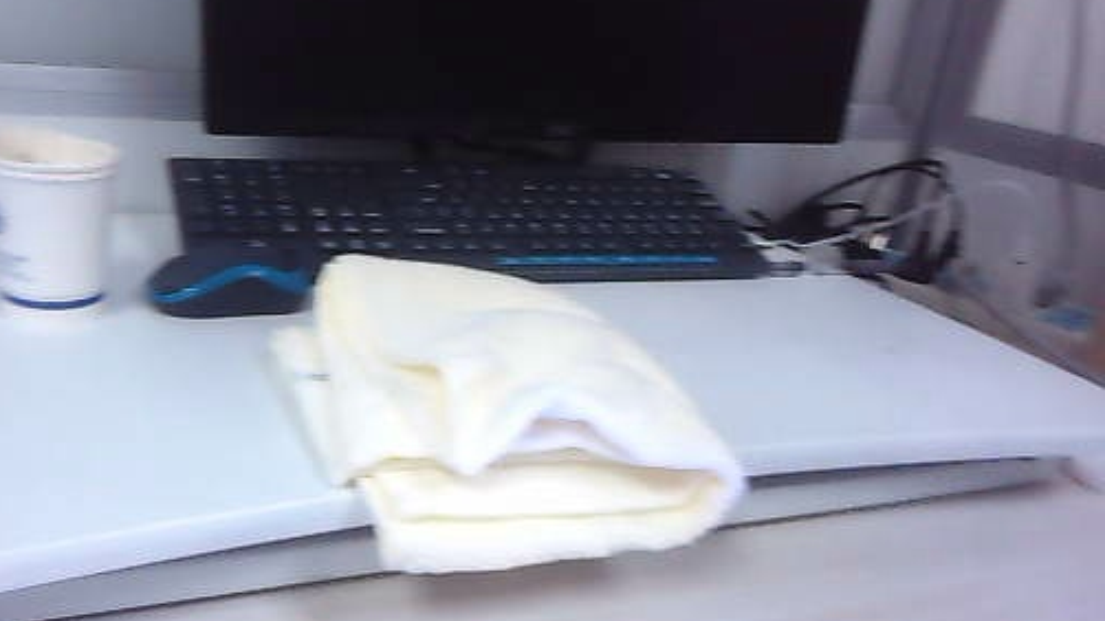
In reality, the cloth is 17.9 cm wide.
